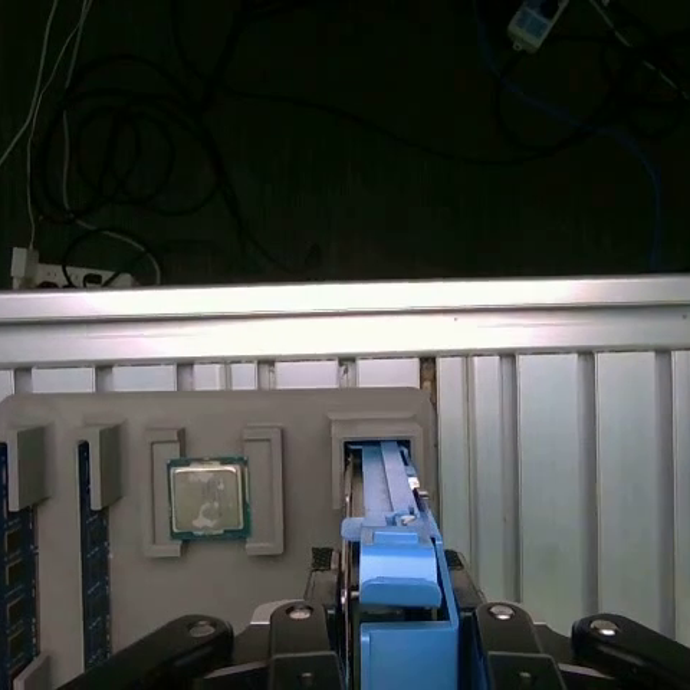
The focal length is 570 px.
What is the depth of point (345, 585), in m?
0.129
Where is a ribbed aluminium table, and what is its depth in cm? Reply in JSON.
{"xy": [621, 460], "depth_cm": 28.6}
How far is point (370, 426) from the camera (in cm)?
24.3
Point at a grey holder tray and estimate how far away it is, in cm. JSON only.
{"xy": [292, 410], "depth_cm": 27.5}
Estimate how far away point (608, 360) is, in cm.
28.5
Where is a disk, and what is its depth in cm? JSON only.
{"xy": [384, 482], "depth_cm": 18.6}
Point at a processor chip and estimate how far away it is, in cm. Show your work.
Location: (207, 498)
Edges: (169, 500), (248, 497)
Apparent span = sqrt((248 - 169)**2 + (500 - 497)**2) = 79 px
Real span ~ 3.6 cm
Depth = focal length * real span / apparent span = 570 * 3.6 / 79 = 26.0 cm
